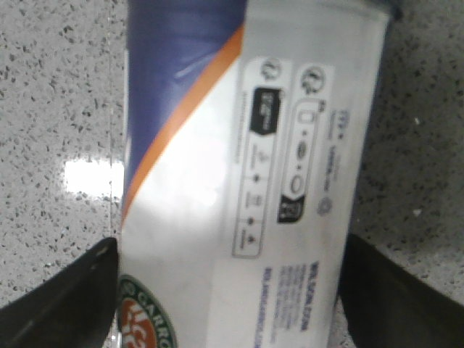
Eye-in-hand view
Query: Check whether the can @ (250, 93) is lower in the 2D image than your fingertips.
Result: no
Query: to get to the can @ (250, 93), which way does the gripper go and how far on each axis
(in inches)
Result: right 0.1 inches, up 2.3 inches, back 0.9 inches
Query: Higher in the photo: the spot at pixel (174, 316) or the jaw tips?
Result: the jaw tips
